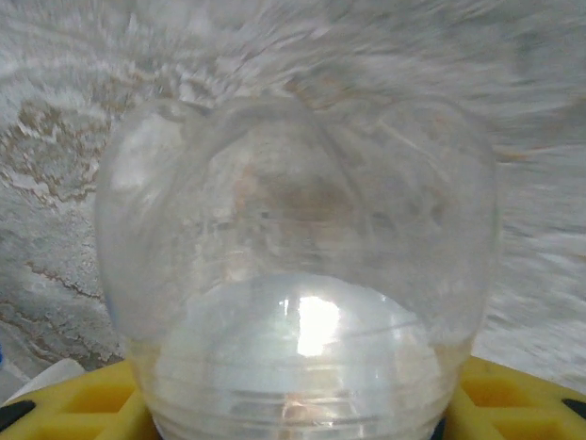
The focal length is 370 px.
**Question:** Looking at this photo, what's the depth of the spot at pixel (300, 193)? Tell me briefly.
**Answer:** 14.3 cm.

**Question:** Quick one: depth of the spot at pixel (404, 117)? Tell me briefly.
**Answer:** Somewhere near 13.2 cm.

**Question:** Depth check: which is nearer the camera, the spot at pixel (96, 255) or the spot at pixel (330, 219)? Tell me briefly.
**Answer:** Closer: the spot at pixel (330, 219)

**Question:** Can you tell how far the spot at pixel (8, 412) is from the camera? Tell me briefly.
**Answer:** 6.1 cm.

